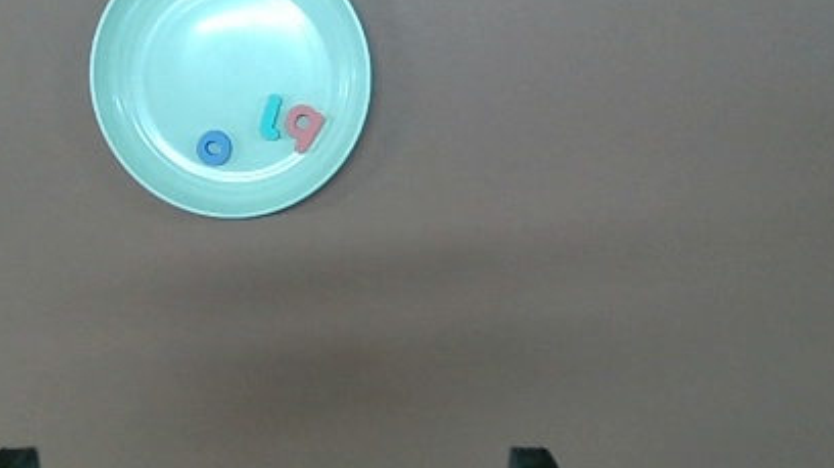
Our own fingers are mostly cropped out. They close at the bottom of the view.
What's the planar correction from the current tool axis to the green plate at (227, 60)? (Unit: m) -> 0.062 metres to the left; 0.102 metres up.
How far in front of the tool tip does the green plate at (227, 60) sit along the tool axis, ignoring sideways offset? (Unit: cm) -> About 41.7 centimetres.
